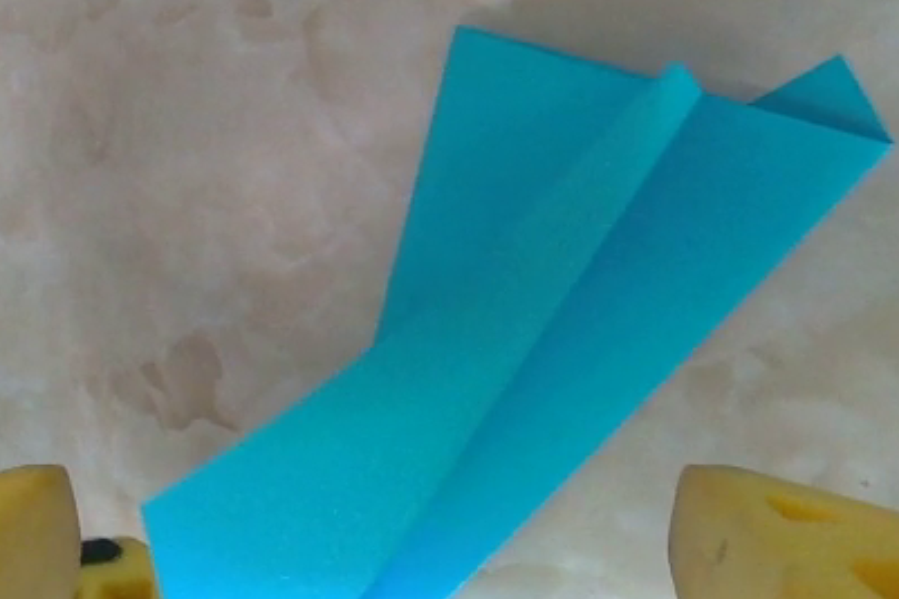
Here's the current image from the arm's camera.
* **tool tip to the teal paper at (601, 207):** 68 millimetres
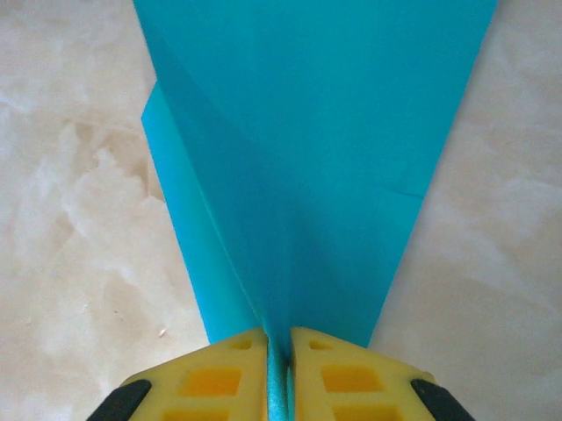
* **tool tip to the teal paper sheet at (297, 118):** 64 millimetres
